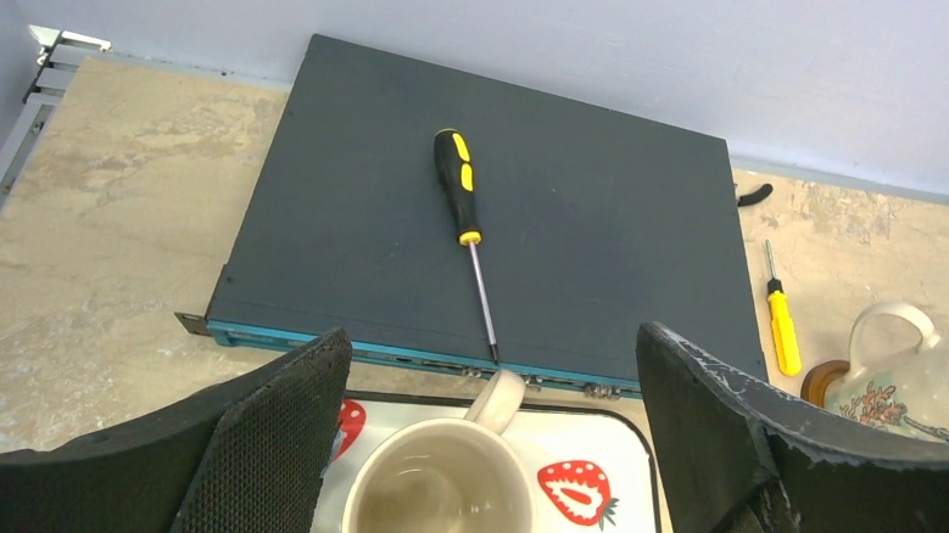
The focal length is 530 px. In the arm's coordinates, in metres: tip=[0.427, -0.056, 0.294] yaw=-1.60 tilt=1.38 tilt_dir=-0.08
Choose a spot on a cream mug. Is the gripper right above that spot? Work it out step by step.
Cream mug: at (442, 483)
Spot straight below the gripper: (426, 437)
Error right in the image ≈ 0.027 m
Error up in the image ≈ -0.009 m
Image right, in the arm's axes = (cos(yaw), sin(yaw)) = (cos(-1.60), sin(-1.60)) = (-0.029, -1.000)
Image up, in the arm's axes = (-sin(yaw), cos(yaw)) = (1.000, -0.029)
Move = error right × image right + error up × image up = 0.027 × (-0.029, -1.000) + (-0.009) × (1.000, -0.029) = (-0.010, -0.027) m
Target = tip + move = (0.427, -0.056) + (-0.010, -0.027) = (0.417, -0.083) m
Distance to move = √((-0.010)² + (-0.027)²) = 0.029 m
Lined up (within 0.02 m)? 0.029 ≥ 0.02, so no
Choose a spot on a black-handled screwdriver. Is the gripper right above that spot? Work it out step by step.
Black-handled screwdriver: at (453, 164)
Spot straight below the gripper: (426, 437)
Error right in the image ≈ 0.007 m
Error up in the image ≈ 0.223 m
Image right, in the arm's axes = (cos(yaw), sin(yaw)) = (cos(-1.60), sin(-1.60)) = (-0.029, -1.000)
Image up, in the arm's axes = (-sin(yaw), cos(yaw)) = (1.000, -0.029)
Move = error right × image right + error up × image up = 0.007 × (-0.029, -1.000) + 0.223 × (1.000, -0.029) = (0.223, -0.013) m
Target = tip + move = (0.427, -0.056) + (0.223, -0.013) = (0.650, -0.069) m
Distance to move = √(0.223² + (-0.013)²) = 0.223 m
Lined up (within 0.02 m)? 0.223 ≥ 0.02, so no
